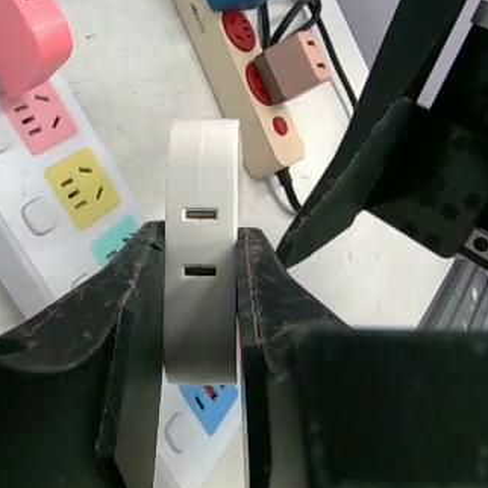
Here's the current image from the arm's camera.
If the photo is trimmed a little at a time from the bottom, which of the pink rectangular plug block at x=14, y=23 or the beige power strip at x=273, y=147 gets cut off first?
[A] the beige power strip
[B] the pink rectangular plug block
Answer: A
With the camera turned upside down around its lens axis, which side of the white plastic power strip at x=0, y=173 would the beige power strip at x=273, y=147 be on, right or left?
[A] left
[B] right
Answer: A
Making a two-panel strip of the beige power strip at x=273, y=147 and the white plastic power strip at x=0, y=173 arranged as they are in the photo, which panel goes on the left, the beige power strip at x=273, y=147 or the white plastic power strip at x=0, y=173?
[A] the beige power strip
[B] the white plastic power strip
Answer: B
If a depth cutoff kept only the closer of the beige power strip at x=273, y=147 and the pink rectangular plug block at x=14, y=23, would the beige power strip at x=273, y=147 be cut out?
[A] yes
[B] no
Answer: A
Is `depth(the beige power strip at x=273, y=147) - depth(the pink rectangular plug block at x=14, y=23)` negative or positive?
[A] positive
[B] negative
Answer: A
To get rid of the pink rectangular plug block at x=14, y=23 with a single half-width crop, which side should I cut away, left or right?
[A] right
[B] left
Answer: B
